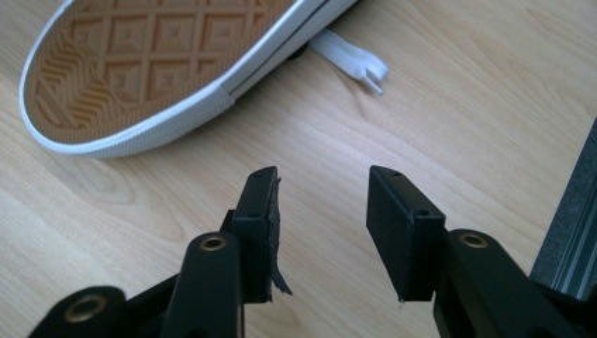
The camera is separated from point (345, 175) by 18.8 cm.
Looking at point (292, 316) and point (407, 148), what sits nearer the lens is point (292, 316).
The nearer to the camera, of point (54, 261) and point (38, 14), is point (54, 261).
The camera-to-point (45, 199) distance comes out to 16.9 cm.
